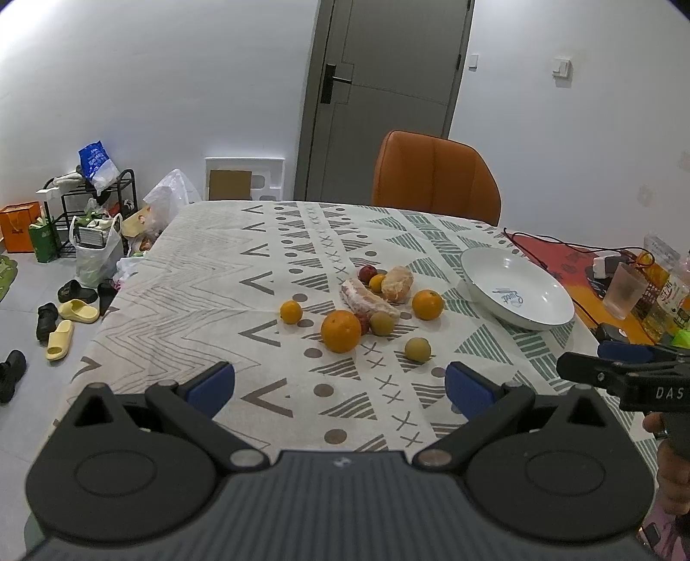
Report the depth value at pixel (471, 379). Roughly is fine.
Answer:
About 0.1 metres.
So which is further, pixel (373, 126) or pixel (310, 324)?
Answer:
Pixel (373, 126).
Is it more than 3.1 metres from the camera to pixel (366, 24)? Answer yes or no.
Answer:
No.
Need depth of pixel (73, 259) from the camera. Roughly is fine.
Answer:
About 1.5 metres.
What distance is pixel (493, 71) from the camera at? Roughly is fine.
Answer:
About 1.3 metres.
Where along the depth axis is pixel (243, 57), counting from the camera? Roughly is fine.
Answer:
About 1.3 metres.
